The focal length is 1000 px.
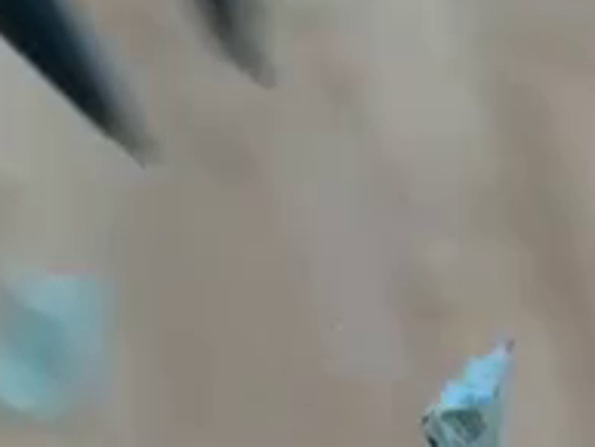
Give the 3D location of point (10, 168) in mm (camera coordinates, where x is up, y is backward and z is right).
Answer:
(20, -396, -110)

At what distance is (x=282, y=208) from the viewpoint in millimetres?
368

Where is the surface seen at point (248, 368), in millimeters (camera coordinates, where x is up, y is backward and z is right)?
(-48, -325, -16)

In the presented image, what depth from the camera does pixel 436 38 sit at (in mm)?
419

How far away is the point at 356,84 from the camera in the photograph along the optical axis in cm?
40.6

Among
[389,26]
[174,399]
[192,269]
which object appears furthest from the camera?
[389,26]

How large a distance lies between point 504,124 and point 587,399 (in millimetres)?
121

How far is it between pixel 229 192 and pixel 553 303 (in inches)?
4.94

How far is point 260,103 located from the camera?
0.404 metres

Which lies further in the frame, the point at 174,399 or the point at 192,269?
the point at 192,269

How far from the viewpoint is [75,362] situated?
1.097 ft

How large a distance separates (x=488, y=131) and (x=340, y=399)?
5.02 inches

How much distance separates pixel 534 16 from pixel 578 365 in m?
0.169

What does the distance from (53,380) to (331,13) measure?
198mm

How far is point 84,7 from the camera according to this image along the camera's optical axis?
0.455 meters

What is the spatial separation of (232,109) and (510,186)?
115 mm

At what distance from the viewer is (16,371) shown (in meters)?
0.335

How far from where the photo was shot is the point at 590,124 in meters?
0.378

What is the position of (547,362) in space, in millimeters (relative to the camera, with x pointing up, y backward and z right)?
(-44, -314, 80)

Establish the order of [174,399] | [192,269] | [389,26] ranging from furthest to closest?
[389,26], [192,269], [174,399]

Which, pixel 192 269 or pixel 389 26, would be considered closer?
pixel 192 269

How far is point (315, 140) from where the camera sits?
0.388 meters
